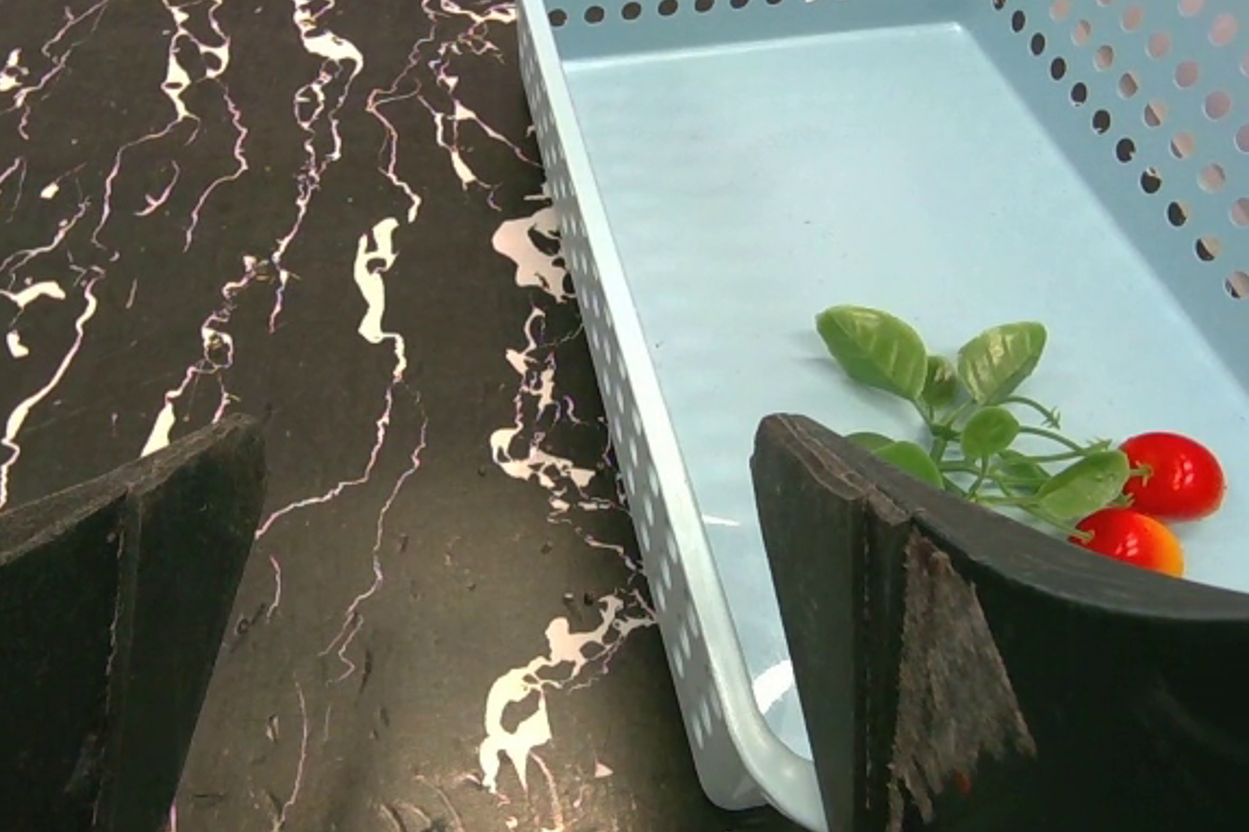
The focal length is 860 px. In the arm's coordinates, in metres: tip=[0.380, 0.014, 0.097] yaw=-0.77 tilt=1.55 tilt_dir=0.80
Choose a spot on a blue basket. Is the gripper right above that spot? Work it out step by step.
Blue basket: at (961, 118)
Going straight down, the gripper lands at: (517, 607)
Error right in the picture ≈ 0.169 m
Error up in the picture ≈ 0.183 m
Picture right, in the arm's axes = (cos(yaw), sin(yaw)) = (cos(-0.77), sin(-0.77)) = (0.718, -0.696)
Picture up, in the arm's axes = (-sin(yaw), cos(yaw)) = (0.696, 0.718)
Move = error right · picture right + error up · picture up = 0.169 · (0.718, -0.696) + 0.183 · (0.696, 0.718) = (0.249, 0.014) m
New position = tip + move = (0.380, 0.014) + (0.249, 0.014) = (0.629, 0.028) m
Distance to move = √(0.249² + 0.014²) = 0.249 m
Lined up (within 0.02 m)? 0.249 ≥ 0.02, so no
